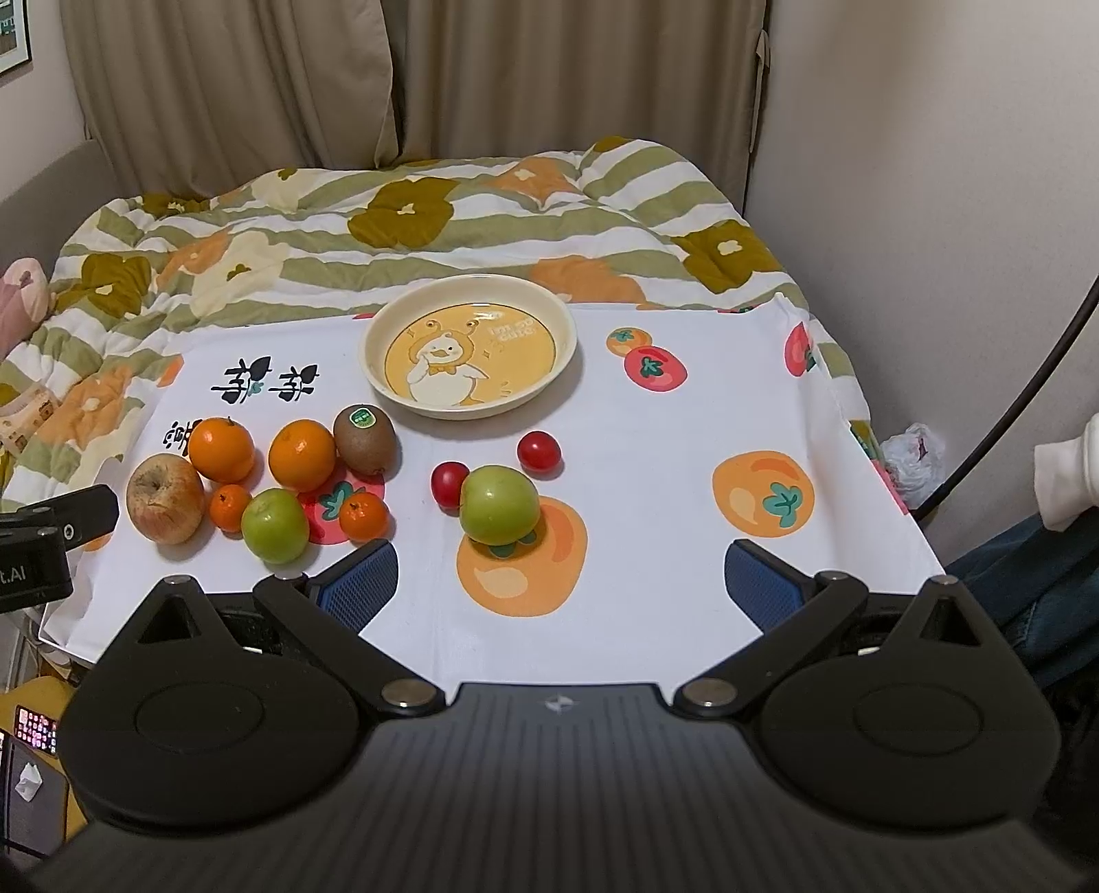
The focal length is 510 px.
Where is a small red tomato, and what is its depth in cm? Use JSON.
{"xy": [448, 475], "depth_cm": 36.7}
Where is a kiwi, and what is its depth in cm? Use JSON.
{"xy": [364, 432], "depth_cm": 37.7}
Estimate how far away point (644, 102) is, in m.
1.272
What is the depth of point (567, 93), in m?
1.237
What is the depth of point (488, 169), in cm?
127.3
